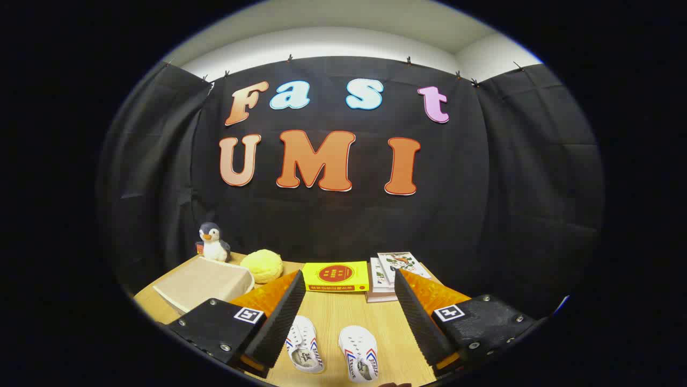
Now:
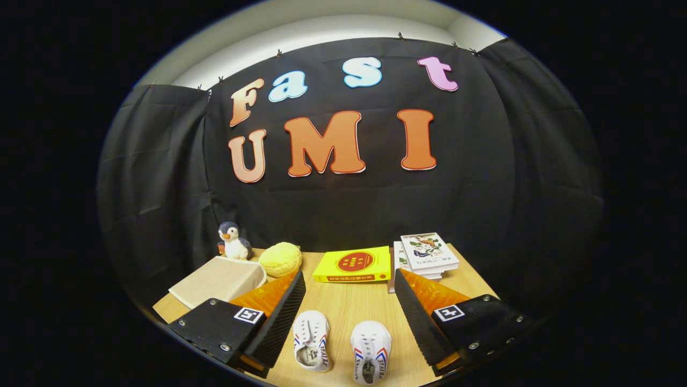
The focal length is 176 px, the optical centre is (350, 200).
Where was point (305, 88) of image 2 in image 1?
[307, 100]
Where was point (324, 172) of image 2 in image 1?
[312, 187]
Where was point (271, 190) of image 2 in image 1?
[255, 196]
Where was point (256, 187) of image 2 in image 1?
[240, 191]
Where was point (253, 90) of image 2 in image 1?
[256, 92]
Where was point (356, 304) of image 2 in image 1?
[338, 312]
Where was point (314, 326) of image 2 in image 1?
[303, 330]
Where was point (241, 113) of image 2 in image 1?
[239, 113]
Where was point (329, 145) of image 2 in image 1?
[320, 161]
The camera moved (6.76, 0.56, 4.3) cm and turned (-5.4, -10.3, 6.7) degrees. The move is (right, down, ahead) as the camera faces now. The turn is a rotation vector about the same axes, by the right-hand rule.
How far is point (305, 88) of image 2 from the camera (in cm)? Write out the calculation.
Match in image 1: (307, 100)
Lens distortion: too large to triangulate
Estimated depth ≈ 67.5 cm
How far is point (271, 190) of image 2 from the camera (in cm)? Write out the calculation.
Match in image 1: (255, 196)
Lens distortion: too large to triangulate
Estimated depth ≈ 83.3 cm
